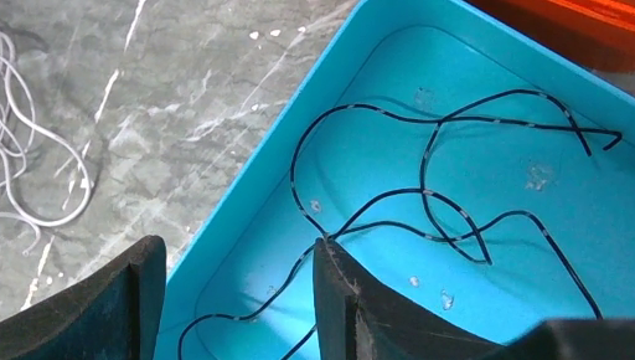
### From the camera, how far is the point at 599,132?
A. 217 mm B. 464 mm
A

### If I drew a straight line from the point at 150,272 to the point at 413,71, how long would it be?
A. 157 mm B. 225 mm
A

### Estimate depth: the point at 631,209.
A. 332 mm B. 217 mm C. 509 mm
B

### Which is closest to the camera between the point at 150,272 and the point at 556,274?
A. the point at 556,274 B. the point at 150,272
B

